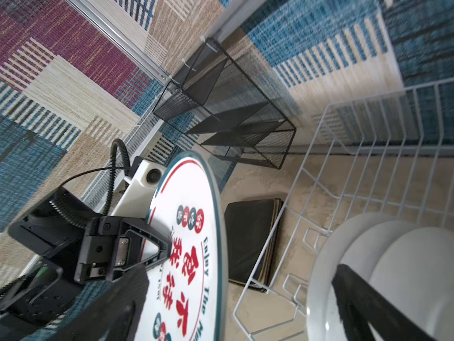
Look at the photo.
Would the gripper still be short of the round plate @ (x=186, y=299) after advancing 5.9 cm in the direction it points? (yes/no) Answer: No.
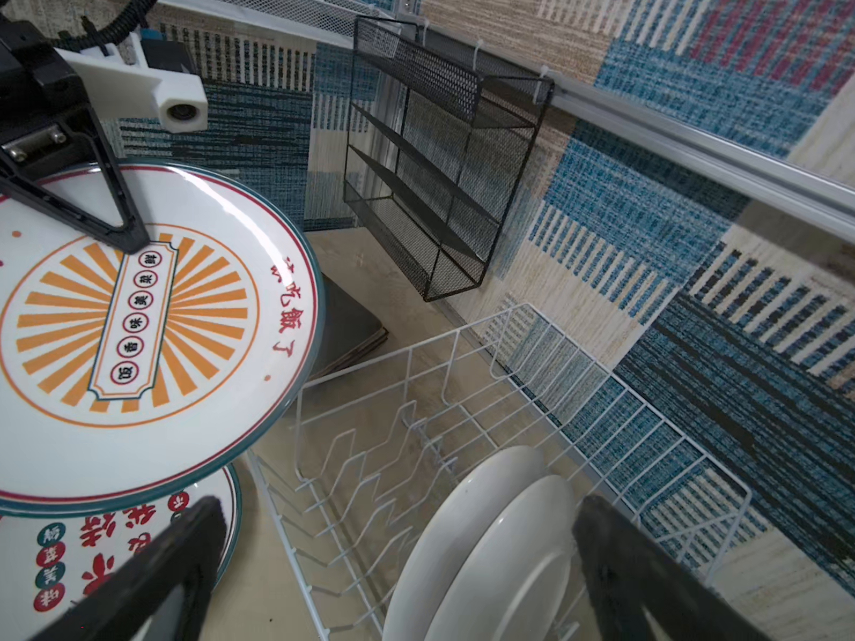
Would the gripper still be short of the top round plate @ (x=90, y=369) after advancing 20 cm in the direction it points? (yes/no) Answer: No.
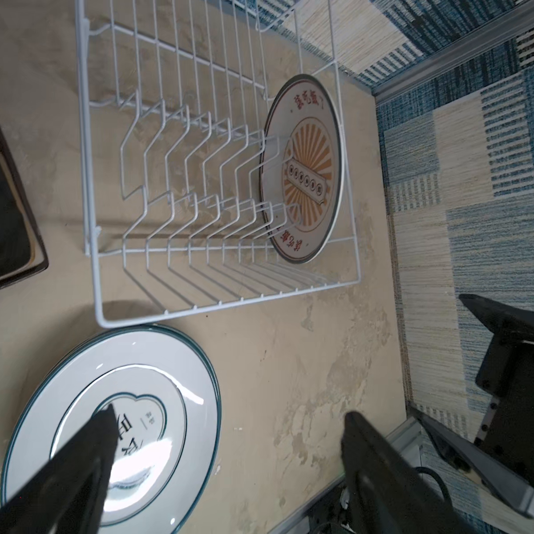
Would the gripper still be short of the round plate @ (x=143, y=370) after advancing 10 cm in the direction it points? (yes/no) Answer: Yes.
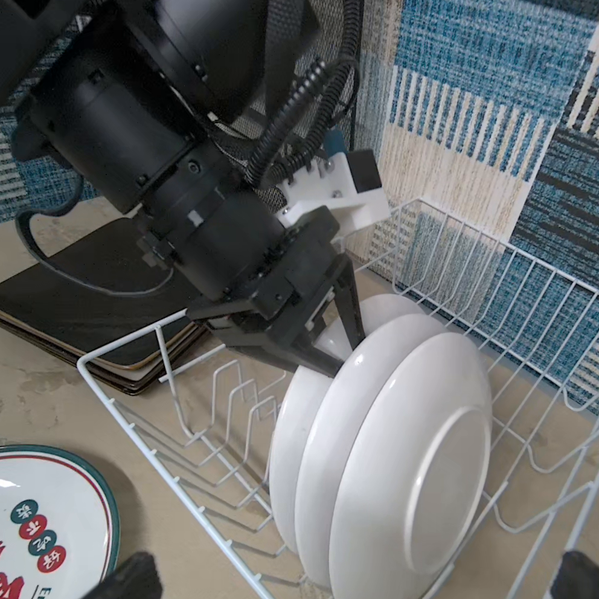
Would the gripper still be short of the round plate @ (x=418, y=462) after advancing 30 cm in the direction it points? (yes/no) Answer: No.
